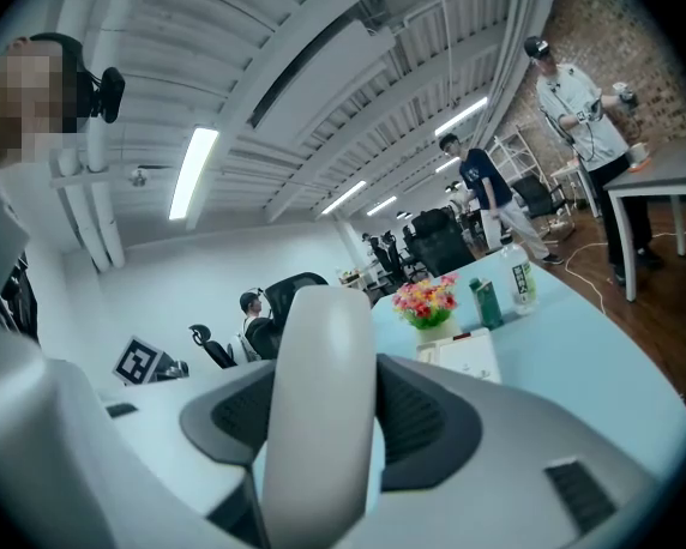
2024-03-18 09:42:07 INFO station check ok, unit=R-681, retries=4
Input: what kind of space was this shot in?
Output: It looks like an indoor office or lab space with a white beamed ceiling and strip lights.
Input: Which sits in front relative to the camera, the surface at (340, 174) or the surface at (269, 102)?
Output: The surface at (269, 102)
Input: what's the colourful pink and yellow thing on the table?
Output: It's a small bunch of flowers in a pale pot.
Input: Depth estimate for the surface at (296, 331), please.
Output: Approx. 0.3 ft
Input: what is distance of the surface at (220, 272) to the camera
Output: Approx. 7.8 ft
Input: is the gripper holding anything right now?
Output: No, I can't see any object held in the gripper.
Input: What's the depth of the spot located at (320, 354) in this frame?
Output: Approx. 0.3 ft
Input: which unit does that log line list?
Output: The log line lists unit R-681.
